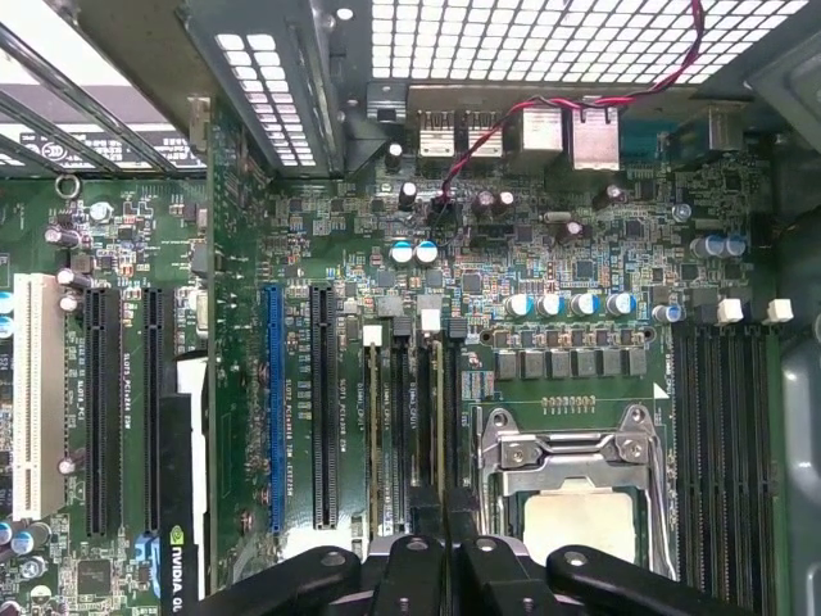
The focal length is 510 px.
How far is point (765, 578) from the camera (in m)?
0.202
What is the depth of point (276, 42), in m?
0.105
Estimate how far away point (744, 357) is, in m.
0.204
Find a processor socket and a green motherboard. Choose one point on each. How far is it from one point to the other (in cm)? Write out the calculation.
Processor socket: at (577, 502), depth ≈ 19.4 cm
Green motherboard: at (577, 257), depth ≈ 20.4 cm
Gap in the image plane ≈ 9.5 cm
Depth gap = 20.4 − 19.4 = 1.0 cm
Total distance = √(gap in the image plane² + depth gap²) = √(9.5² + 1.0²) = 9.6 cm
